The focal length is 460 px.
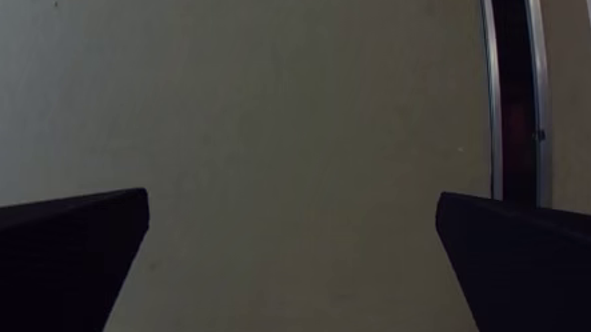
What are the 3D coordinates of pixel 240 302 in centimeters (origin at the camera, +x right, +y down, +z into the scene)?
(-7.5, 19.1, 61.8)

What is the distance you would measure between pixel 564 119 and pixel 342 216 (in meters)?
0.39

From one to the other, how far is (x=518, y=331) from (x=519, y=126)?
65.1 centimetres

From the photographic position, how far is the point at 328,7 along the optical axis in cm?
62.6

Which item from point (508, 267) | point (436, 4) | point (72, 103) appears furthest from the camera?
point (436, 4)

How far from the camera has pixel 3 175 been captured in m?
0.59

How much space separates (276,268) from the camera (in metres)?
0.62

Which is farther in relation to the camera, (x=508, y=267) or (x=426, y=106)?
(x=426, y=106)

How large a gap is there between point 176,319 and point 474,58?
1.899ft

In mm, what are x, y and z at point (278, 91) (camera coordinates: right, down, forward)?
(-24, -102, 620)

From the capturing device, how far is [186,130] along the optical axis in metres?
0.61

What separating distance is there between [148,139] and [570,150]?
64.1 cm

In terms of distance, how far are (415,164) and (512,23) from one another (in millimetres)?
279

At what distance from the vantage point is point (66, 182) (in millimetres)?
596

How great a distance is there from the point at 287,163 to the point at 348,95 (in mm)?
127

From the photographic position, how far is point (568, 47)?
2.095ft

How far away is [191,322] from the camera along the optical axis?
61.3 centimetres

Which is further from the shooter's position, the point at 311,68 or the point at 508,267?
the point at 311,68

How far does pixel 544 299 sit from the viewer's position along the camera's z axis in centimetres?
6.8

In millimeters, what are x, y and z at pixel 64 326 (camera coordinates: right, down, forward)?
(-41, 31, 73)

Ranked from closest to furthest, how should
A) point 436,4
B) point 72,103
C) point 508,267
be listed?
point 508,267 → point 72,103 → point 436,4

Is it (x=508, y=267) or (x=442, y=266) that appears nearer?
(x=508, y=267)

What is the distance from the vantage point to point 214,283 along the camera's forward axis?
0.61m
